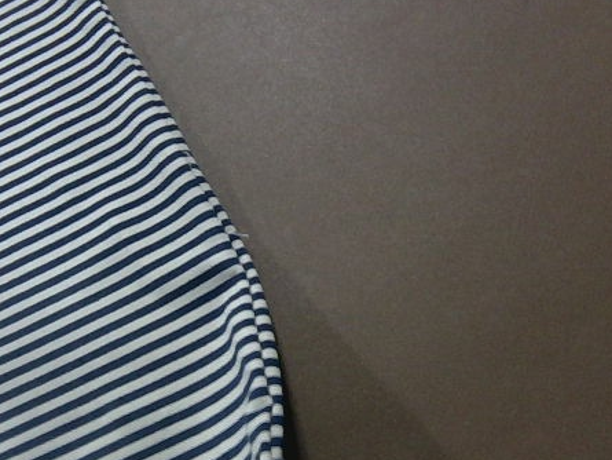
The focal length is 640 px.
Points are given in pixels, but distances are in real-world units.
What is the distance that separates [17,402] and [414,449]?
134 millimetres

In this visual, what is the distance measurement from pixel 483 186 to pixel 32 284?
0.163 meters

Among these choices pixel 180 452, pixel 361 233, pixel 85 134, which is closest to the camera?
pixel 180 452

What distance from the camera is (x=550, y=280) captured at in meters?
0.209

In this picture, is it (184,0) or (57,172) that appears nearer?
(57,172)

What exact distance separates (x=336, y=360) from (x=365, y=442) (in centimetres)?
2.7

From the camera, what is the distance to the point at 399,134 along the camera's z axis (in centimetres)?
23.2

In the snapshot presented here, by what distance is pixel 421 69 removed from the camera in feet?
0.786

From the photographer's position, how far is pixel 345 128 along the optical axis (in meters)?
0.235

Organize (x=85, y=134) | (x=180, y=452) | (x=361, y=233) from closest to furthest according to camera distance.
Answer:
(x=180, y=452), (x=361, y=233), (x=85, y=134)

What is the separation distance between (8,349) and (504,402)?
6.60 inches

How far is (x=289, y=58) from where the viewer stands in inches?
9.74

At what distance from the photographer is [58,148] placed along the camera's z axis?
243 millimetres

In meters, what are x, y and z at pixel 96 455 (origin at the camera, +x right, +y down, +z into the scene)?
(-0.069, 0.074, 0.201)

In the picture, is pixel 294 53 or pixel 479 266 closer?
pixel 479 266

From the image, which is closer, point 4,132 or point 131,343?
point 131,343

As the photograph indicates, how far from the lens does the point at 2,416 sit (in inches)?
8.25

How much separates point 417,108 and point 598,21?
7.0 cm

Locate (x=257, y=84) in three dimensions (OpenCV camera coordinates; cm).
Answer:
(-1.9, -5.5, 24.5)

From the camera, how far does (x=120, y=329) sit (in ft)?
0.707

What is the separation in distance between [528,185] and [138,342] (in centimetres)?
14.2

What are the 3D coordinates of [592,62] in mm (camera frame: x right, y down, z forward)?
(99, -58, 233)

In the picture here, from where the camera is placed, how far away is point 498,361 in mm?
202
